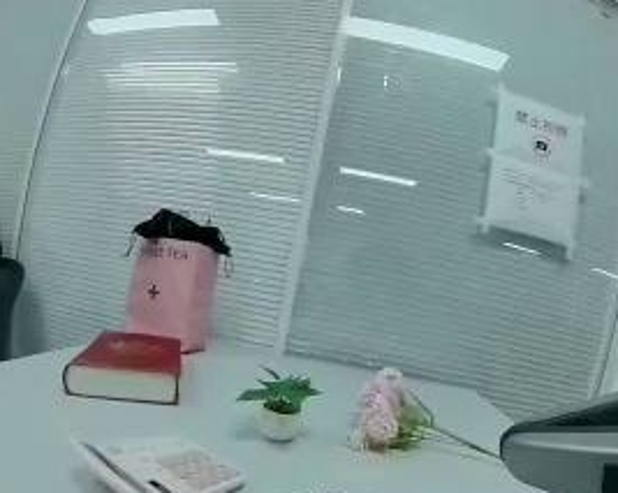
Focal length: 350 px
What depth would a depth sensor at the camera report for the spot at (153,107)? Roughly 119.4 cm
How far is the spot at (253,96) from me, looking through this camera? Roughly 116.5 cm
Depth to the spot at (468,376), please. Roughly 99.7 cm
